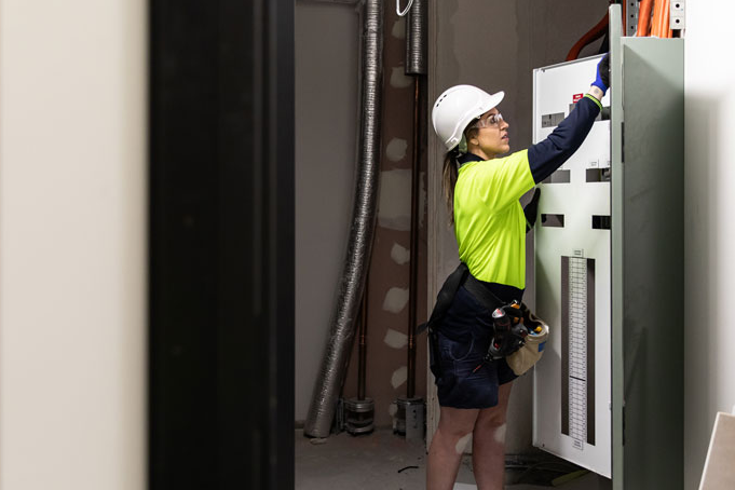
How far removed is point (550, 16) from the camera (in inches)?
155

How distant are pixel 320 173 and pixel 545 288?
187 centimetres

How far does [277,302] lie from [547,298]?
249cm

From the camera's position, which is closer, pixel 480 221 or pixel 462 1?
pixel 480 221

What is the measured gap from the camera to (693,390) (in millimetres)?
2383

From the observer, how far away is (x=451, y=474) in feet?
9.29

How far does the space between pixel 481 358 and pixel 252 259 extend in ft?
7.44

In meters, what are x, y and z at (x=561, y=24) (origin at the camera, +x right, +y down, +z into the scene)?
(0.92, -1.05, 3.93)

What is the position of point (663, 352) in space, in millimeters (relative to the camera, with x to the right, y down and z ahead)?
(896, 326, 2487)

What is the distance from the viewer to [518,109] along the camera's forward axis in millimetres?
3923

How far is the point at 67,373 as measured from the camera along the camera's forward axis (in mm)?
488

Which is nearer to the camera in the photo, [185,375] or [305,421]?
[185,375]

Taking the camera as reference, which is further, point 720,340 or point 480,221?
point 480,221

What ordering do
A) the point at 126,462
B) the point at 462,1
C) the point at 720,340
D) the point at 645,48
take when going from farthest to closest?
the point at 462,1 → the point at 645,48 → the point at 720,340 → the point at 126,462

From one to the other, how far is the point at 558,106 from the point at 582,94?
0.18 meters

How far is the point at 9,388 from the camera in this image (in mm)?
431

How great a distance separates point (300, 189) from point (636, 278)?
7.89ft

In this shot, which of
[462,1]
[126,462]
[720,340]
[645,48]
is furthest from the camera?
[462,1]

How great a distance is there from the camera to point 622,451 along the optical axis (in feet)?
7.72

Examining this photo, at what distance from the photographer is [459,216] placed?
2.90 meters

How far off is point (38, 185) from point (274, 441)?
0.27 m

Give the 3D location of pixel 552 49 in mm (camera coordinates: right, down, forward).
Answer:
(878, -932, 3937)

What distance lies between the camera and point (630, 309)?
2478 mm
